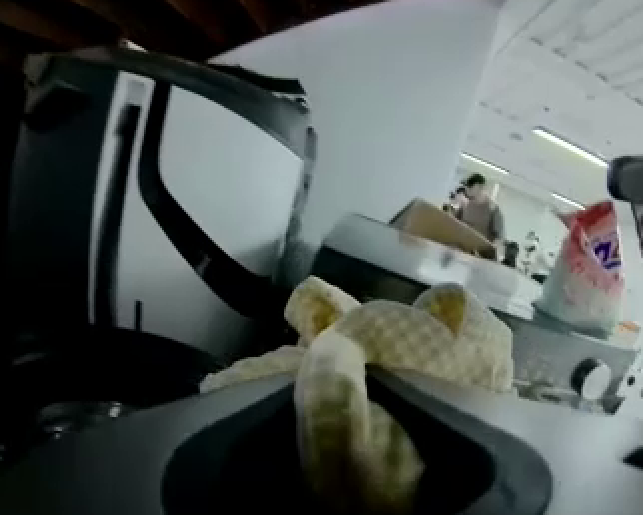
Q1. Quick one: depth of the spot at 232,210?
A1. 56.5 centimetres.

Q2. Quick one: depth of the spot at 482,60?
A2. 145.8 centimetres.

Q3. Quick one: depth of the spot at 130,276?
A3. 54.5 centimetres.

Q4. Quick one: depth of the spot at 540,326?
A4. 36.9 centimetres.

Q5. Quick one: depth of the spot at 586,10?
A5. 117.6 centimetres.

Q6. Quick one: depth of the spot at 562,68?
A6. 189.6 centimetres.

